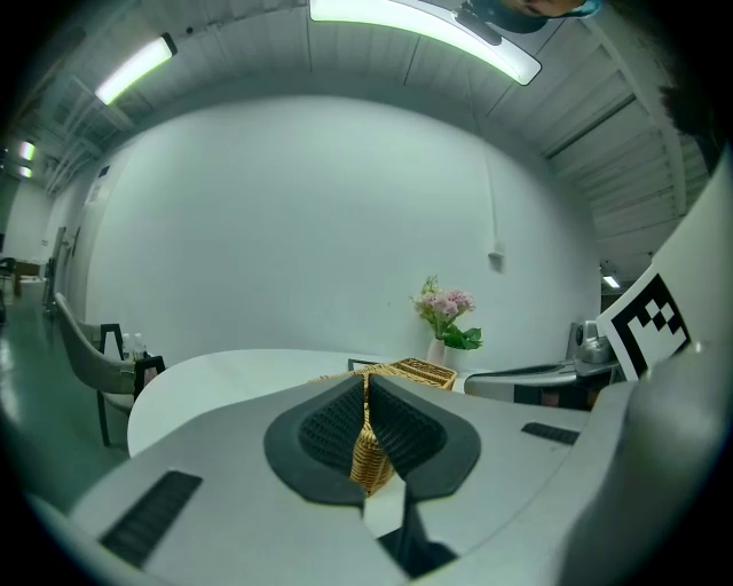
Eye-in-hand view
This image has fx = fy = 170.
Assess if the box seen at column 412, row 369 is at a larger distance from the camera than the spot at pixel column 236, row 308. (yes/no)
no

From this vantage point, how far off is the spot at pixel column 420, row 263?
74.3 cm

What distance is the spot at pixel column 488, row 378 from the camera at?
12.9 cm

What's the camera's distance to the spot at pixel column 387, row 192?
73.9 cm

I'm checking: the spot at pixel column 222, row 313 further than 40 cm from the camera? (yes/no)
yes

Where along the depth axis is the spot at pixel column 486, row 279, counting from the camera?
79.2 cm

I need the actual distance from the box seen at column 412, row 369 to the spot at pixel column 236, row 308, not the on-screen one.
71.5 cm

